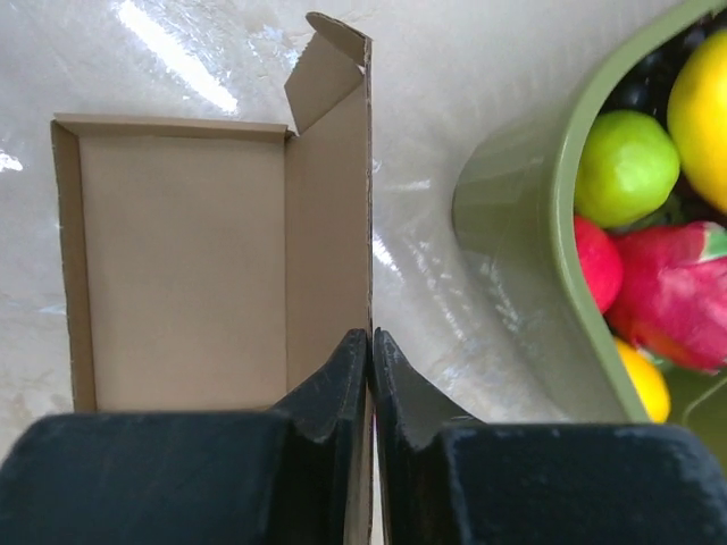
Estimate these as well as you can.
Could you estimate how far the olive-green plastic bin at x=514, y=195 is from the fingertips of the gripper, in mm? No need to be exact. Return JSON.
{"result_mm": 112}
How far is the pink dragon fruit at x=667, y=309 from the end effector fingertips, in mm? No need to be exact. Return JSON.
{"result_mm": 217}
